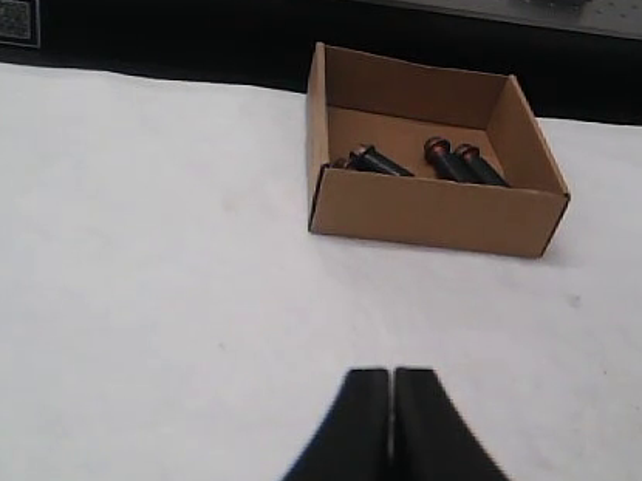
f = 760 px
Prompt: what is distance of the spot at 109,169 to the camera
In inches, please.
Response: 18.6 inches

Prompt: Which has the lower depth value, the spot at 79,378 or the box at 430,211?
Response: The spot at 79,378

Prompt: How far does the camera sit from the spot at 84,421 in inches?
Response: 13.3 inches

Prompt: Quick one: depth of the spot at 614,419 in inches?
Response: 15.2 inches

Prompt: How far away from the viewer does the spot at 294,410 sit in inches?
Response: 14.1 inches

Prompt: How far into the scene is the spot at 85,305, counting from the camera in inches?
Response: 15.3 inches

